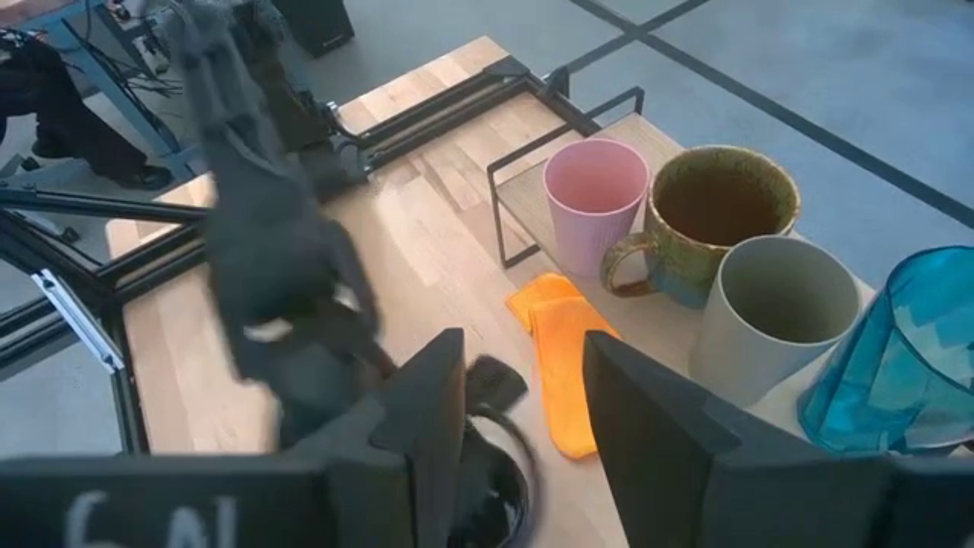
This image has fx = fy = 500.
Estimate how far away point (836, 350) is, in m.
0.309
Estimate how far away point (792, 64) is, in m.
2.015
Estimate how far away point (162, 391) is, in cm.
62.4
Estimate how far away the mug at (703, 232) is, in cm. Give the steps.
Real span: about 12.6 cm
Edge pixels: (665, 292), (756, 152)
Span in pixels = sqrt((756 - 665)^2 + (292 - 152)^2) = 167 px
Distance = focal length * real span / span in pixels = 500 * 12.6 / 167 = 37.7 cm
